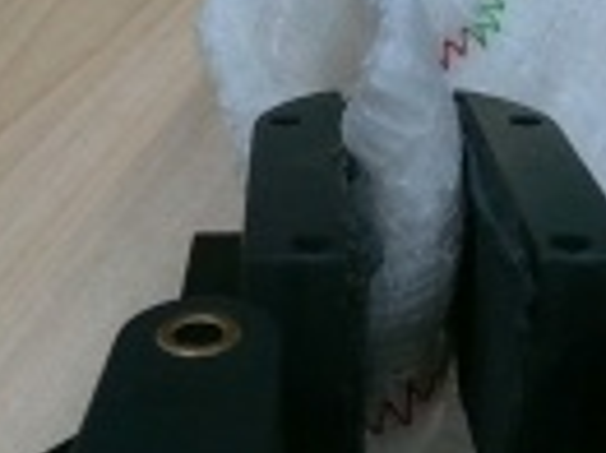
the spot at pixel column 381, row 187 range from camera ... 9.3 centimetres
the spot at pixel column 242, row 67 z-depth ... 10.9 centimetres
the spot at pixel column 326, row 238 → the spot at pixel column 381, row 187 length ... 1.6 centimetres
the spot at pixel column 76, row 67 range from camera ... 19.4 centimetres
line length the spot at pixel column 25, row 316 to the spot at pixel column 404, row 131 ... 9.8 centimetres
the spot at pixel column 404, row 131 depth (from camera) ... 9.3 centimetres
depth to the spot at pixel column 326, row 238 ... 7.9 centimetres
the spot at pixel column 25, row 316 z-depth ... 17.0 centimetres
